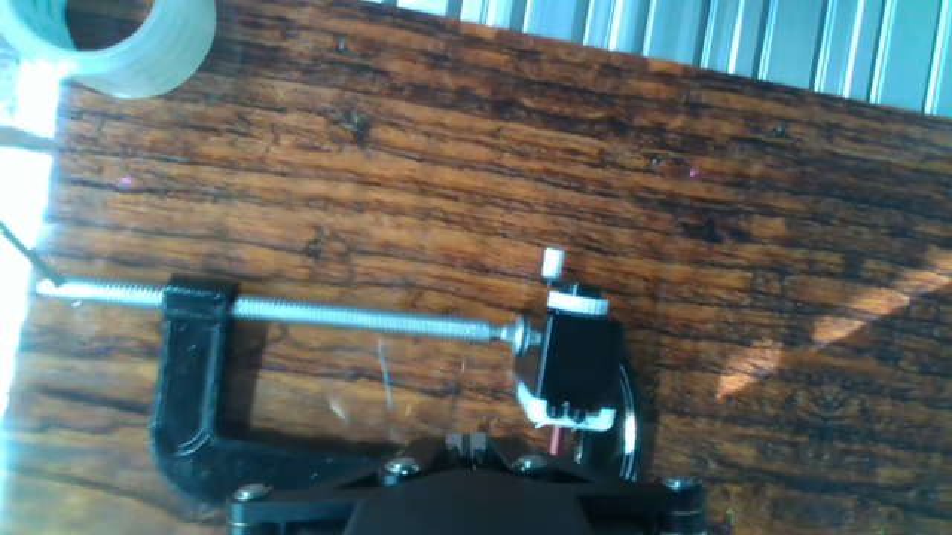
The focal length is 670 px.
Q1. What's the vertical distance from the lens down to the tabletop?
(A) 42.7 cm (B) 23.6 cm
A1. A

